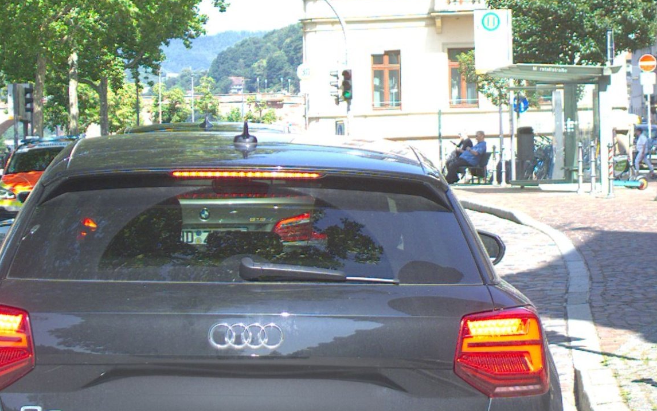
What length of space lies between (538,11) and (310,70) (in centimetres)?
2501

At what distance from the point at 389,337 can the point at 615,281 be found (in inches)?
517

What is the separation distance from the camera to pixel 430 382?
5.04 metres

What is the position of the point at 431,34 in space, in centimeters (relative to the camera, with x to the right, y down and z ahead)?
(361, -595, 6876)

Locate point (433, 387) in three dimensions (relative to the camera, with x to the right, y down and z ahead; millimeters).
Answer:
(263, 454, 4953)

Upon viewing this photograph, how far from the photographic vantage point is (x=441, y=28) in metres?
68.8

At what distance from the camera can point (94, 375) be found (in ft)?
16.1

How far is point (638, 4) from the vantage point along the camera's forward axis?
143ft

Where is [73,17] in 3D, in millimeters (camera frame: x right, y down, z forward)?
(-9588, -7006, 73396)

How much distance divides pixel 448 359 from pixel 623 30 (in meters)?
39.0

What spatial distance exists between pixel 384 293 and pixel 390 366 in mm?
196

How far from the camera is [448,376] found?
518cm

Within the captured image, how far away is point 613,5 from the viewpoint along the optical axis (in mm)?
43431

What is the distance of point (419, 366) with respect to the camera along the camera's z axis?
4.92 m

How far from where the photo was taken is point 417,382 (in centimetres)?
508

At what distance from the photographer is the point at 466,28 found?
68.6 metres

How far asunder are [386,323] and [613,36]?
39.1 m

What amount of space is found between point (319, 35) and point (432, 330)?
64.1m
